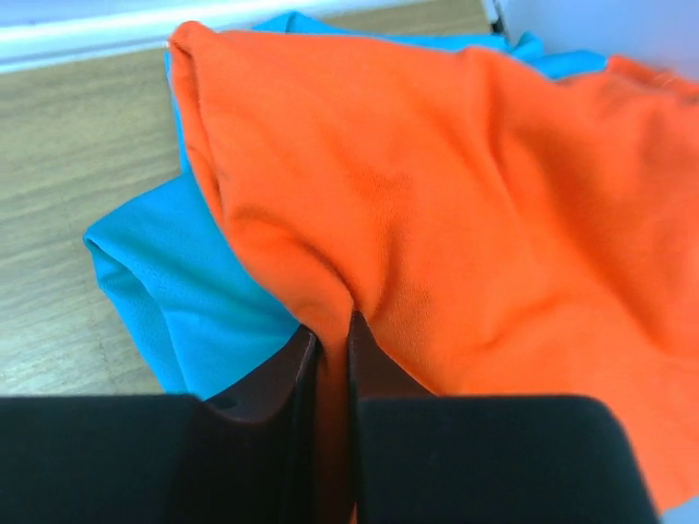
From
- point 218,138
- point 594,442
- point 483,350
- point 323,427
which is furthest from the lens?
point 483,350

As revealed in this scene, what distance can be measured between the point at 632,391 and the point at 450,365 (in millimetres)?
98

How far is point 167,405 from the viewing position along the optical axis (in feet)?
0.111

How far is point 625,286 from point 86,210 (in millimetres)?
228

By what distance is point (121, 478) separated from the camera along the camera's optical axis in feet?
0.099

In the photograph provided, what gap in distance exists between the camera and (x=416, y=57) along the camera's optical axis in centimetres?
17.1

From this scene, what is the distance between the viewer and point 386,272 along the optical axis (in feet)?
0.527

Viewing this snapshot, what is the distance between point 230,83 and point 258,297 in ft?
0.242

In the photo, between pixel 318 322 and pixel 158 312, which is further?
pixel 158 312

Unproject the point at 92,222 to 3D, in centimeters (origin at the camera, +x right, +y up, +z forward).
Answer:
(-9.9, 1.6, 16.1)

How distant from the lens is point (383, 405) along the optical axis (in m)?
0.035

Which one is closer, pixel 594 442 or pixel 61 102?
pixel 594 442

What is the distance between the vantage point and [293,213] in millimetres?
147

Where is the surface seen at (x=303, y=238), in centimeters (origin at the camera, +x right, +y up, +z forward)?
(-1.7, 0.9, 14.8)

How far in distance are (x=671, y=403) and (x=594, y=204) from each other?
10.5 centimetres

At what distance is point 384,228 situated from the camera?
162mm

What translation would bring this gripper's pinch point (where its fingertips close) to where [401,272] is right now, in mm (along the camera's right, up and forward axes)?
(24, 17, 13)

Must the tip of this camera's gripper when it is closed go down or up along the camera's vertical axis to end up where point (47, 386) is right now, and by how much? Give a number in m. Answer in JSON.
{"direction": "down", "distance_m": 0.025}

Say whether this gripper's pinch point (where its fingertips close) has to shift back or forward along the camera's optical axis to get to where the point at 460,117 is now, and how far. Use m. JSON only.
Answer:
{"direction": "forward", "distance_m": 0.023}

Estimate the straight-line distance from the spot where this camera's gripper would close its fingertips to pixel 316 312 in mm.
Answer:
13

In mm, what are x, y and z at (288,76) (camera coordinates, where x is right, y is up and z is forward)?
(-23, 66, 151)

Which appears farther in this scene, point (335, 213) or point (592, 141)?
point (592, 141)

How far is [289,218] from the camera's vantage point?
14.6 centimetres

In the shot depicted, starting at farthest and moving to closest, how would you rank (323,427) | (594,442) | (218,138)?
(218,138), (323,427), (594,442)

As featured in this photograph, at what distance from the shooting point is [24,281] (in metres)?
0.154

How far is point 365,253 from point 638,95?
0.140 meters

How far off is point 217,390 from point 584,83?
0.652ft
